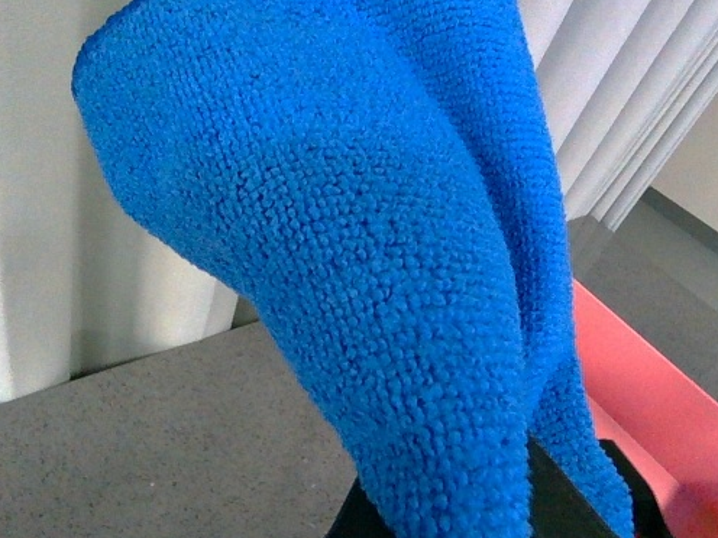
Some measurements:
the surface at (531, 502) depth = 69 mm
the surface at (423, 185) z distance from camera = 81 mm
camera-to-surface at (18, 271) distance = 383 mm
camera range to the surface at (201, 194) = 89 mm
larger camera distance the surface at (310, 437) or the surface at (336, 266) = The surface at (310, 437)
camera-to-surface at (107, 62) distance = 101 mm
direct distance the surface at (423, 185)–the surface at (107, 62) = 60 mm
